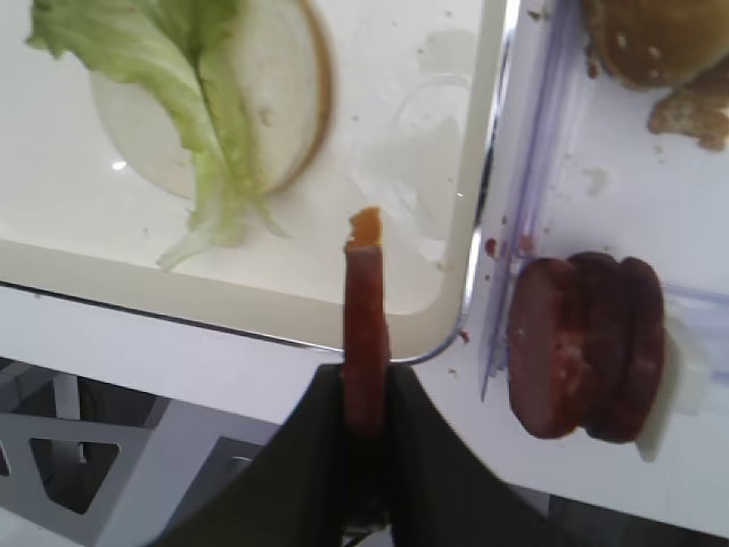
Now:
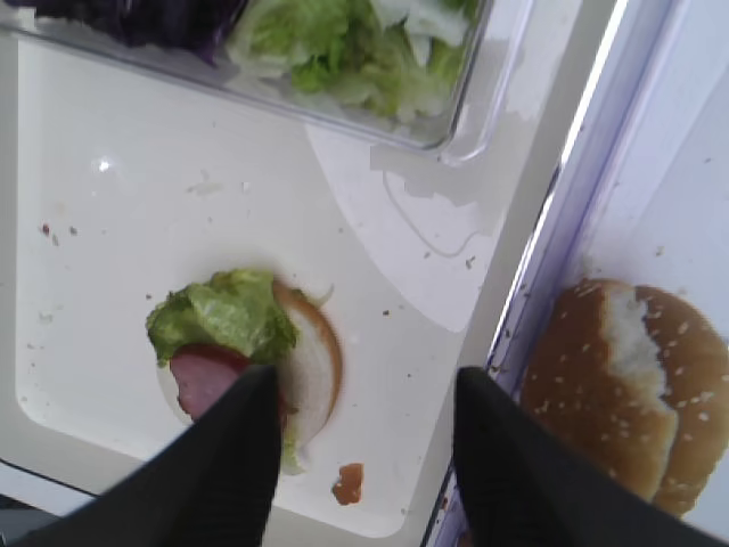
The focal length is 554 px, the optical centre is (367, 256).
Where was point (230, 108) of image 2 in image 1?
out of view
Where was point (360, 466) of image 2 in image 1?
[375, 211]
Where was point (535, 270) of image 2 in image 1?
out of view
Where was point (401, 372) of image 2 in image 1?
[413, 49]
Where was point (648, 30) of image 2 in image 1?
out of view
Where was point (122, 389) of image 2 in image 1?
[69, 160]
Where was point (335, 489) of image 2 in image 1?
[347, 252]
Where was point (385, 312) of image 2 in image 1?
out of view
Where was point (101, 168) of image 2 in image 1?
out of view
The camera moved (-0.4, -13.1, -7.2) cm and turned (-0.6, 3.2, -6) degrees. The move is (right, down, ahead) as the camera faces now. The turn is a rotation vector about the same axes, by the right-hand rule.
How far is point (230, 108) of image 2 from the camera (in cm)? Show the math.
In image 1: out of view, so can't triangulate
Depth by eye ≈ 24.6 cm
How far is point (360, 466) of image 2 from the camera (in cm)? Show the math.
In image 1: (375, 211)
Lens distortion: small
Corrected for the turn = (375, 211) rotated by (0.6, -3.2, 6) degrees = (349, 205)
Disparity in y = 205 − 466 = -261 px
Pixels from centre = 205 − 256 = -51 px
Depth = (focal length × move down − pixels from centre × move ahead) / disparity = (554 × (-13.1) − (-51) × (-7.2)) / (-261) = (-7257.4 − 367.2) / (-261) = -7624.6 / (-261) = 29.2 cm
